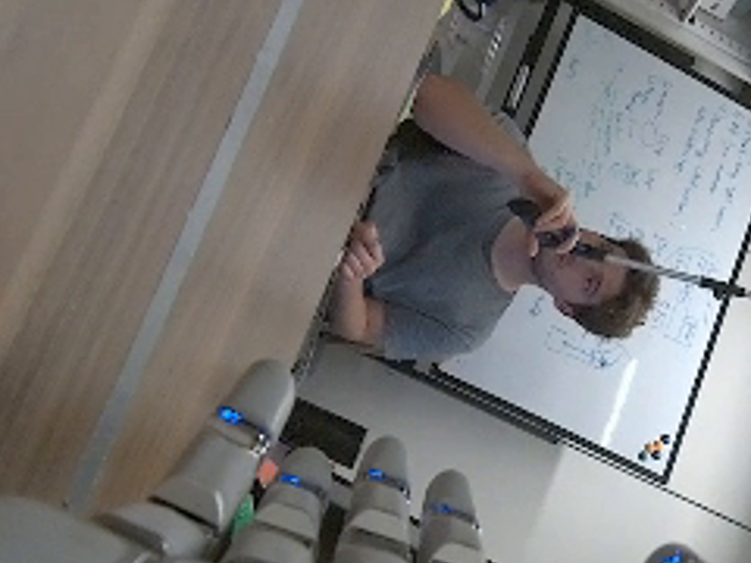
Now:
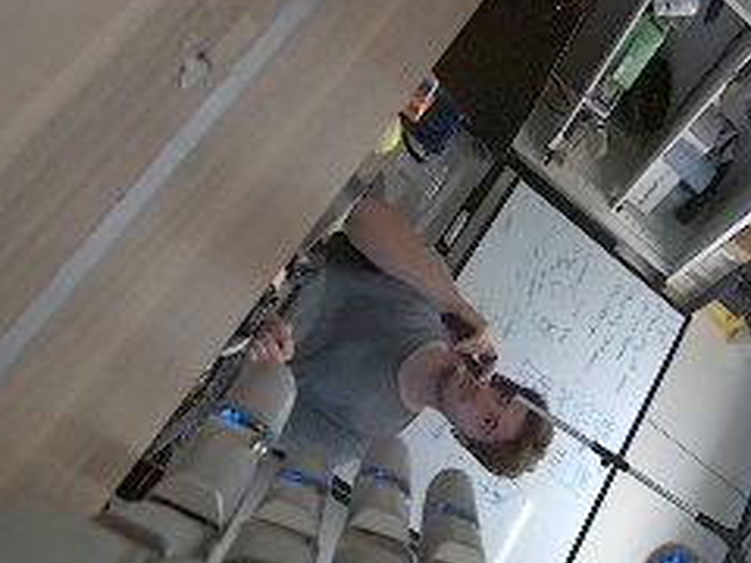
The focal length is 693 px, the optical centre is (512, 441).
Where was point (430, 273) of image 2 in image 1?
[500, 146]
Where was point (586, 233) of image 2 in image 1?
[659, 57]
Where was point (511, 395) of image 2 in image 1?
[602, 256]
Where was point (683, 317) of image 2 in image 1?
out of view
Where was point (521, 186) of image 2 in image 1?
[580, 21]
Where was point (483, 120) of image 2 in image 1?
out of view
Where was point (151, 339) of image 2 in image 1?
[274, 272]
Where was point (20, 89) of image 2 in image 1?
[119, 19]
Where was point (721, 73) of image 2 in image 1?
out of view
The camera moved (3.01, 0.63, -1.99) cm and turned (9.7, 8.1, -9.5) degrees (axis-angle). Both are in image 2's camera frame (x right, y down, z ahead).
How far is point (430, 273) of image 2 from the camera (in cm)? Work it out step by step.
In image 1: (500, 146)
Lens distortion: small, but non-square pixels can throw off triangulation
Depth ≈ 135.2 cm
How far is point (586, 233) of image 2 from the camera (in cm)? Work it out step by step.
In image 1: (659, 57)
Lens distortion: small, but non-square pixels can throw off triangulation
Depth ≈ 251.3 cm
